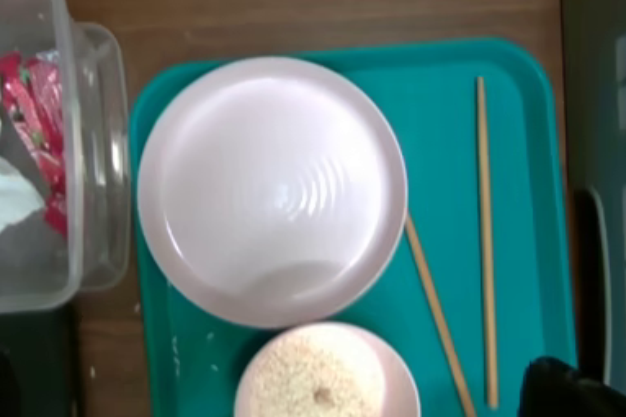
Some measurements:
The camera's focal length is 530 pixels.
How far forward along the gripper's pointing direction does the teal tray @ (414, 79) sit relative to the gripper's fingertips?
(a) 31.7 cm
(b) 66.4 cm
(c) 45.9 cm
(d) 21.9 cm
a
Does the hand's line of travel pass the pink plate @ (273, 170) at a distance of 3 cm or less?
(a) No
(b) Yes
a
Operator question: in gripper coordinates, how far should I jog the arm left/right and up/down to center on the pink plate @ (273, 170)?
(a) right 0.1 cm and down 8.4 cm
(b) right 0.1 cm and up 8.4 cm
a
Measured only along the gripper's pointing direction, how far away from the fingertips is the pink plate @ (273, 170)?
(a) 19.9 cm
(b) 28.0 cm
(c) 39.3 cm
b
